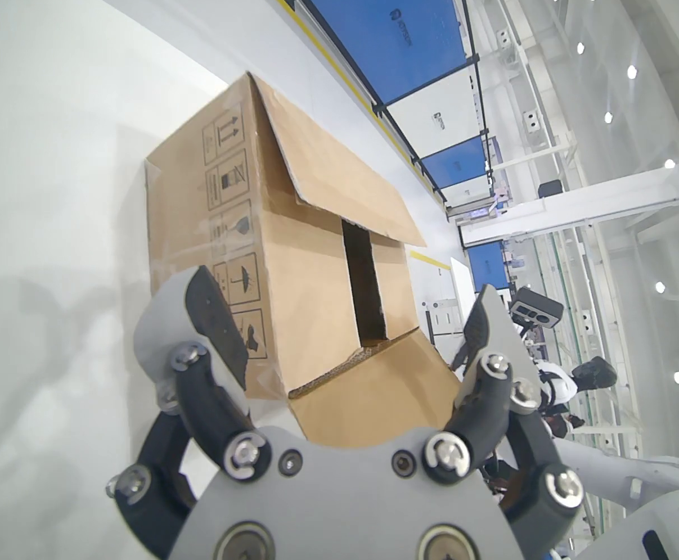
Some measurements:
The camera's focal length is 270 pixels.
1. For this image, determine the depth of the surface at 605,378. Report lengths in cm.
150
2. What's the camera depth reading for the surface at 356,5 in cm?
188
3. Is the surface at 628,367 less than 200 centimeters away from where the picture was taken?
no
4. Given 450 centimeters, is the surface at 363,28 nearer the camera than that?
yes
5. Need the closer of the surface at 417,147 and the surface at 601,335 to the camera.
surface at 417,147
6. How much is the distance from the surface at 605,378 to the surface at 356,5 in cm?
310
